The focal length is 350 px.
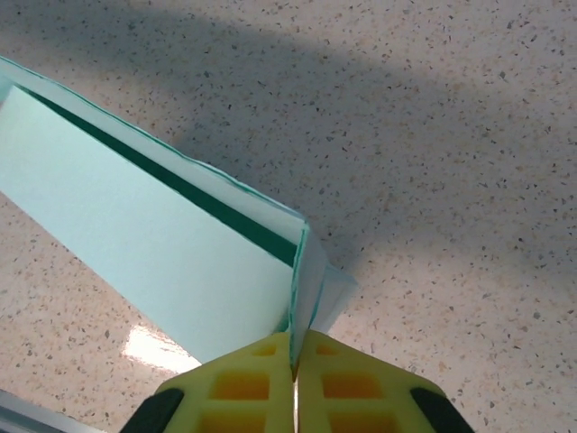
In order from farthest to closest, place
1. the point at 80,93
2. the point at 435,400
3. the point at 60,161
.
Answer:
the point at 80,93
the point at 60,161
the point at 435,400

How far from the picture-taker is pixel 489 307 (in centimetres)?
20.5

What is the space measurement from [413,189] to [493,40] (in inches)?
4.12

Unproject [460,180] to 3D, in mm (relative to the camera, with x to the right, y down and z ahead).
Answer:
(103, -24, 213)

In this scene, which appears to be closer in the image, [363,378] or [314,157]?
[363,378]

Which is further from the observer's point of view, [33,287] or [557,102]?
[33,287]

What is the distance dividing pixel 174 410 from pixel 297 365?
2.5cm

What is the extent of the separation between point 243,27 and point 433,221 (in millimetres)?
181

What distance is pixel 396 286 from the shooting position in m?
0.214

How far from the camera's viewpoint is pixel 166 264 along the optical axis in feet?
0.361

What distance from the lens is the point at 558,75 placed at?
0.208 meters

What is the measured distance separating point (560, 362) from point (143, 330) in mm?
255

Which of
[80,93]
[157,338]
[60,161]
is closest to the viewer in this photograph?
[60,161]

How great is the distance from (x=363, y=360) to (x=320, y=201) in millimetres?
159

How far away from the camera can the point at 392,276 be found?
215 mm

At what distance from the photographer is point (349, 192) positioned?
22.3 cm

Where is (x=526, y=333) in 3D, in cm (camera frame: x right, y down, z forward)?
(13.6, 6.5, 20.1)

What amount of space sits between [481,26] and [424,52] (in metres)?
0.037

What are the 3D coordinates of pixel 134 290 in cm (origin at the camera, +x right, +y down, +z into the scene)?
(-4.9, 2.3, 11.2)

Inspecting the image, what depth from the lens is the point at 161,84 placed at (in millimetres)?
248

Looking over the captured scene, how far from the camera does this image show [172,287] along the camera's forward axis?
0.358ft

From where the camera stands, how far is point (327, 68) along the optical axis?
23.0 cm
